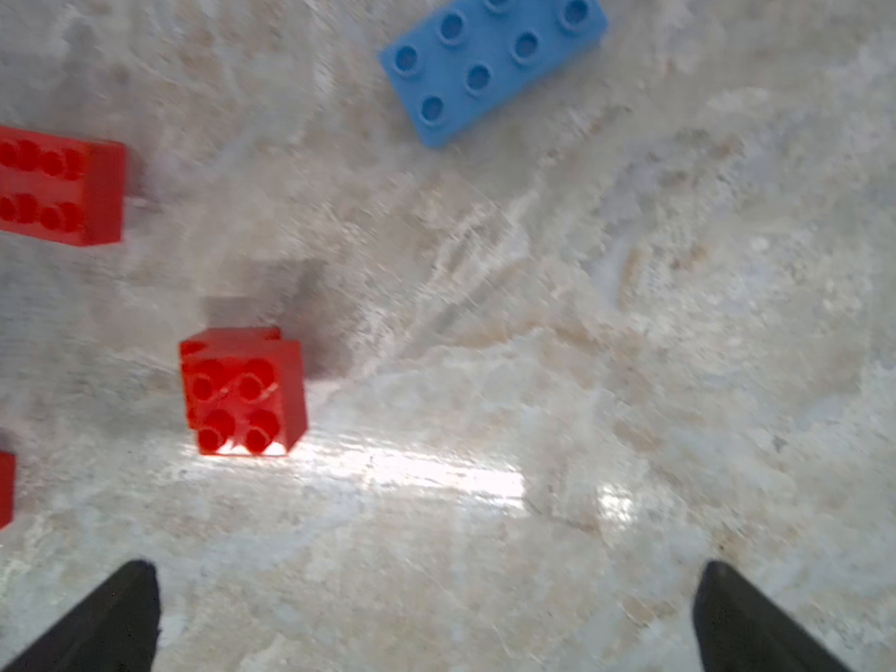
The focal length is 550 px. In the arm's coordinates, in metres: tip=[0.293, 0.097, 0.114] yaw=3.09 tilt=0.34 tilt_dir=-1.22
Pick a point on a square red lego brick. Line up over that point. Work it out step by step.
Square red lego brick: pixel (245, 406)
Where the gripper would land: (482, 381)
Error right in the image ≈ -0.073 m
Error up in the image ≈ 0.000 m
Image right, in the arm's axes = (cos(yaw), sin(yaw)) = (cos(3.09), sin(3.09)) = (-0.999, 0.052)
Image up, in the arm's axes = (-sin(yaw), cos(yaw)) = (-0.052, -0.999)
Move = error right * image right + error up * image up = -0.073 * (-0.999, 0.052) + 0.000 * (-0.052, -0.999) = (0.073, -0.004) m
Goal = tip + move = (0.293, 0.097) + (0.073, -0.004) = (0.366, 0.093) m
Length of the move = sqrt(0.073^2 + (-0.004)^2) = 0.073 m
Lined up before moving (within 0.02 m)? 0.073 >= 0.02, so no
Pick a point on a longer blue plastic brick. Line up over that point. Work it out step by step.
Longer blue plastic brick: pixel (526, 18)
Where the gripper would land: (482, 381)
Error right in the image ≈ 0.013 m
Error up in the image ≈ 0.113 m
Image right, in the arm's axes = (cos(yaw), sin(yaw)) = (cos(3.09), sin(3.09)) = (-0.999, 0.052)
Image up, in the arm's axes = (-sin(yaw), cos(yaw)) = (-0.052, -0.999)
Move = error right * image right + error up * image up = 0.013 * (-0.999, 0.052) + 0.113 * (-0.052, -0.999) = (-0.019, -0.112) m
Goal = tip + move = (0.293, 0.097) + (-0.019, -0.112) = (0.274, -0.015) m
Length of the move = sqrt((-0.019)^2 + (-0.112)^2) = 0.114 m
Lined up before moving (within 0.02 m)? 0.114 >= 0.02, so no
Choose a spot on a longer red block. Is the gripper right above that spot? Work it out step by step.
Longer red block: pixel (13, 180)
Where the gripper would land: (482, 381)
Error right in the image ≈ -0.151 m
Error up in the image ≈ 0.066 m
Image right, in the arm's axes = (cos(yaw), sin(yaw)) = (cos(3.09), sin(3.09)) = (-0.999, 0.052)
Image up, in the arm's axes = (-sin(yaw), cos(yaw)) = (-0.052, -0.999)
Move = error right * image right + error up * image up = -0.151 * (-0.999, 0.052) + 0.066 * (-0.052, -0.999) = (0.147, -0.074) m
Goal = tip + move = (0.293, 0.097) + (0.147, -0.074) = (0.440, 0.023) m
Length of the move = sqrt(0.147^2 + (-0.074)^2) = 0.165 m
Lined up (within 0.02 m)? 0.165 >= 0.02, so no
